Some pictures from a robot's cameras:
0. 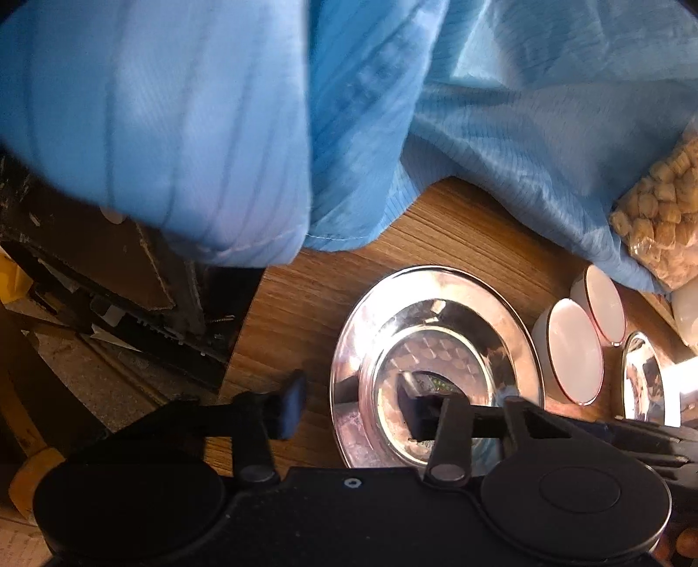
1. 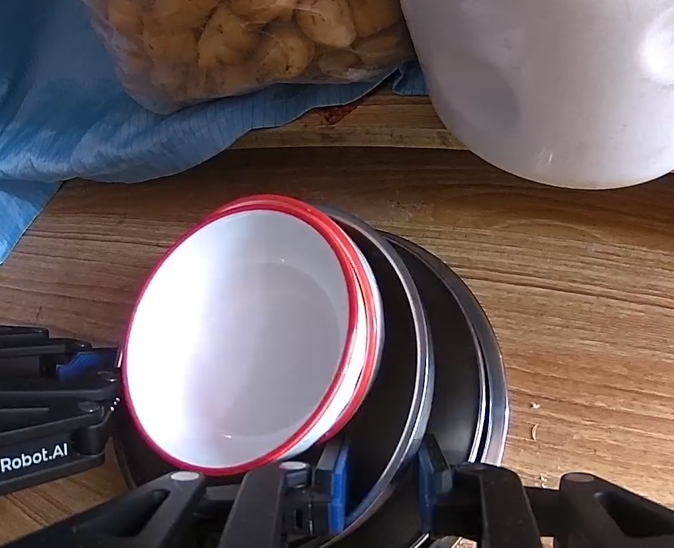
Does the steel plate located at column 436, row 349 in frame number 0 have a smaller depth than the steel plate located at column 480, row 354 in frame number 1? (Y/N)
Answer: N.
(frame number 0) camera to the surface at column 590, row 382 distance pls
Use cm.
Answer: 21.2
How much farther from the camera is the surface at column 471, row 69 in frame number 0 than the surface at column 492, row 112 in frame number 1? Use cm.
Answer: 2.3
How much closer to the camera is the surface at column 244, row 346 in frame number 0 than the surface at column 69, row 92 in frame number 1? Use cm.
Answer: 14.9
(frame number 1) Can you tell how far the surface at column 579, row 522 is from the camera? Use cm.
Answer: 6.6
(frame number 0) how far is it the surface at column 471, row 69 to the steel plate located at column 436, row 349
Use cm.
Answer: 18.0
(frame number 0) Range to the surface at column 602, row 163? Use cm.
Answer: 23.6
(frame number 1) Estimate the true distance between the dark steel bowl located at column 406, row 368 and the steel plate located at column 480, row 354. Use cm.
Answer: 4.5
